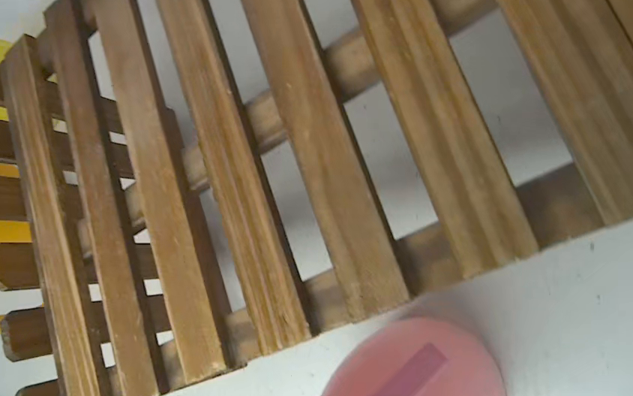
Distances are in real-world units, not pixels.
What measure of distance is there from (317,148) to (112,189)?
104 mm

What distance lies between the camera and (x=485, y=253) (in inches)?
6.07

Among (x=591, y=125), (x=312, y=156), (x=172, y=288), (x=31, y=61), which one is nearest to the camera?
(x=591, y=125)

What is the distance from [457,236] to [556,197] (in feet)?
0.087

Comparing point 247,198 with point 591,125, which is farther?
point 247,198

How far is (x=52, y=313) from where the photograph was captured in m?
0.231

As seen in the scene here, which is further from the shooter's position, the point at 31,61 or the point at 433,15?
the point at 31,61

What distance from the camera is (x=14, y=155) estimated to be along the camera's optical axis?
25.9 cm

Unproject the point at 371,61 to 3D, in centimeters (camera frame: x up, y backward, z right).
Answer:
(4.4, -17.8, 1.8)

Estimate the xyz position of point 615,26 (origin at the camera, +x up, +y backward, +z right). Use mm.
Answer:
(41, -143, 74)

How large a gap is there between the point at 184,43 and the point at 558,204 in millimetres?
147

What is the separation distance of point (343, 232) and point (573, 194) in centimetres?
6.6

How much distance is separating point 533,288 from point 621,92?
161 mm

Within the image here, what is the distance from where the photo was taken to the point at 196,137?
20.3cm

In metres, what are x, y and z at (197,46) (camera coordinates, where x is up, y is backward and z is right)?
(0.059, -0.204, -0.050)

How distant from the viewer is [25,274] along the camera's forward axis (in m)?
0.236

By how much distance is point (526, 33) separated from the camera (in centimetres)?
15.1

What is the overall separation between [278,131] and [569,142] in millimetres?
94

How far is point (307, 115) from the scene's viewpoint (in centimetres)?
18.2

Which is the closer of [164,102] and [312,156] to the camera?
[312,156]

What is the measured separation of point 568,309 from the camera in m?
0.276

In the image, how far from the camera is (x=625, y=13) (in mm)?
142

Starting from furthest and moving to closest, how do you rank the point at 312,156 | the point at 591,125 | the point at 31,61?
the point at 31,61 > the point at 312,156 > the point at 591,125
